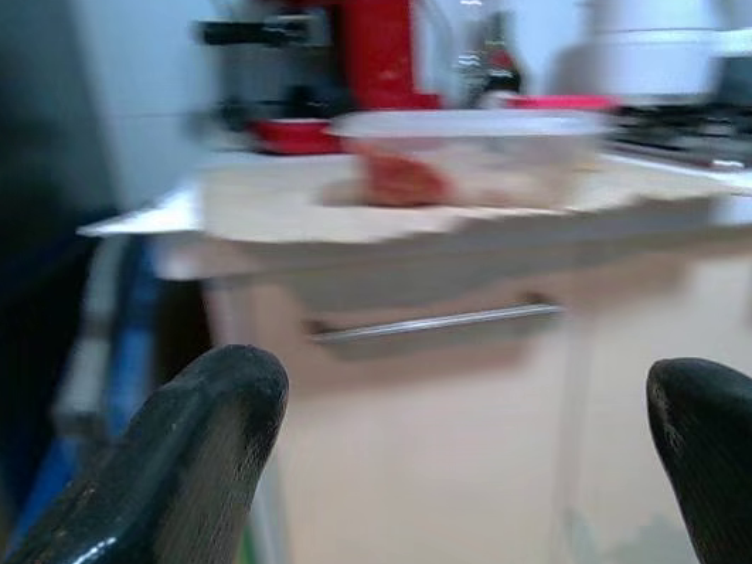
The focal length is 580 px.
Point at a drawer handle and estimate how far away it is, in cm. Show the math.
Location: (537, 306)
Opposite edges: (308, 335), (560, 304)
Apparent size = √((560 − 308)² + (335 − 304)²) = 254 px
Actual size ≈ 21.6 cm
Depth = focal length × actual size ÷ apparent size = 580 × 21.6 ÷ 254 = 49.3 cm
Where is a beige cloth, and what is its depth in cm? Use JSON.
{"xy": [302, 201], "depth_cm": 45.9}
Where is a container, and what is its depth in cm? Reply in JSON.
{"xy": [475, 158], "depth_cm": 40.0}
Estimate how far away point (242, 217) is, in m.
0.42
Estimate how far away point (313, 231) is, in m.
0.39
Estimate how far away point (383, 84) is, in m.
0.78
